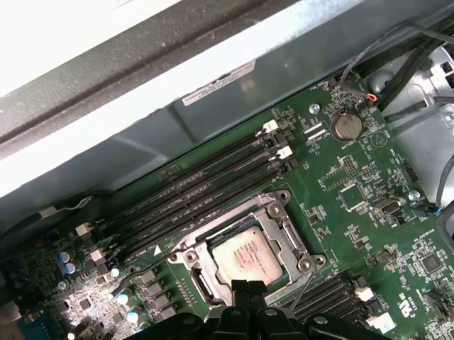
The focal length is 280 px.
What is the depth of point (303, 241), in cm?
21.1
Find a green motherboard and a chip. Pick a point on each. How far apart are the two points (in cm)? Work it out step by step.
Green motherboard: at (305, 198), depth ≈ 21.1 cm
Chip: at (245, 258), depth ≈ 20.1 cm
Difference across the image ≈ 6.2 cm
Depth difference = 21.1 − 20.1 = 1.0 cm
Distance = √(difference across the image² + depth difference²) = √(6.2² + 1.0²) = 6.3 cm
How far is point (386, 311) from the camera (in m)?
0.211
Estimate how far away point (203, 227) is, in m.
0.208
